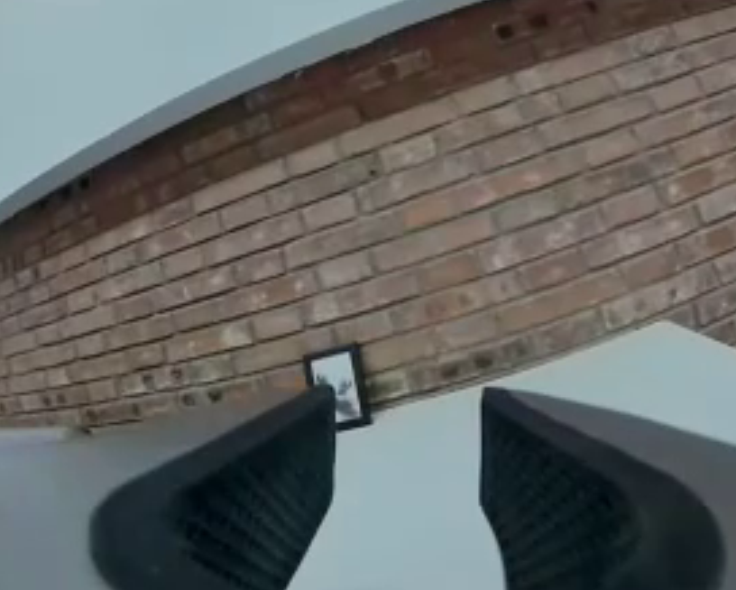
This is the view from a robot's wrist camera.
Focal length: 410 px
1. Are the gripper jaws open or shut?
Open, with a gap between them.
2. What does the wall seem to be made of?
The wall seems to be made of brick.
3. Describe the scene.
Two dark, ridged gripper fingers reach in from the bottom, spread apart with nothing between their tips. Behind them are a plain pale surface and a small black-framed picture against a reddish-brown brick wall. The view is tilted, with a pale area at the upper left.
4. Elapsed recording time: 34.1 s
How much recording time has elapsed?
34.1 s
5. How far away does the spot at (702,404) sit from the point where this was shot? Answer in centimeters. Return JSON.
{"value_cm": 38.3}
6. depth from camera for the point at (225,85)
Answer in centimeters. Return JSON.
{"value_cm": 69.5}
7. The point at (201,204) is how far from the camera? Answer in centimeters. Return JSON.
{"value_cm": 84.9}
